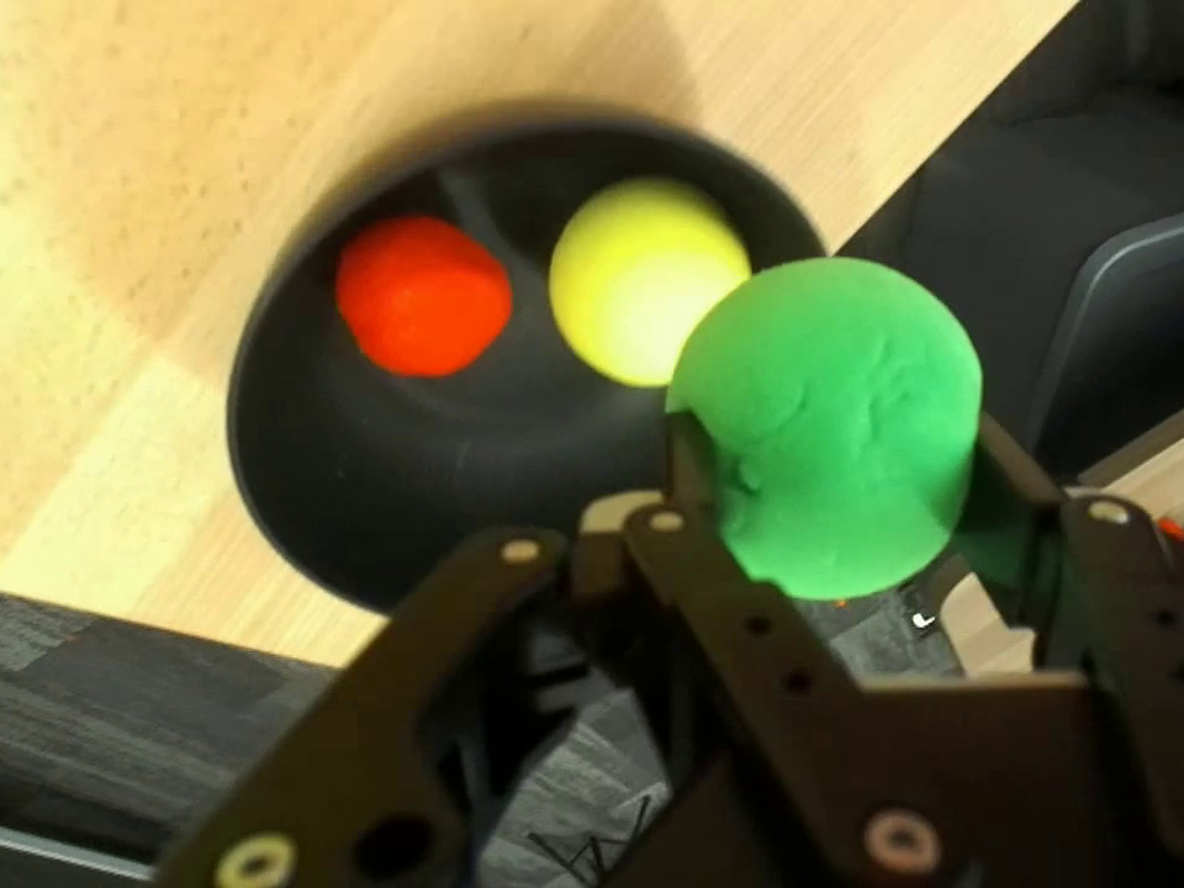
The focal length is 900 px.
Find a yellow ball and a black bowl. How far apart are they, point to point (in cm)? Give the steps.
Yellow ball: pixel (651, 257), depth ≈ 24.3 cm
Black bowl: pixel (389, 460), depth ≈ 29.3 cm
Offset across the image ≈ 10.4 cm
Depth offset = 29.3 − 24.3 = 5.0 cm
Total distance = √(offset across the image² + depth offset²) = √(10.4² + 5.0²) = 11.5 cm
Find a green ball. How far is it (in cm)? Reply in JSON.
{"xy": [826, 380], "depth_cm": 15.0}
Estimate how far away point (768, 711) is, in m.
0.081
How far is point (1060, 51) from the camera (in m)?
1.343
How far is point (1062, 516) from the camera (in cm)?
12.2
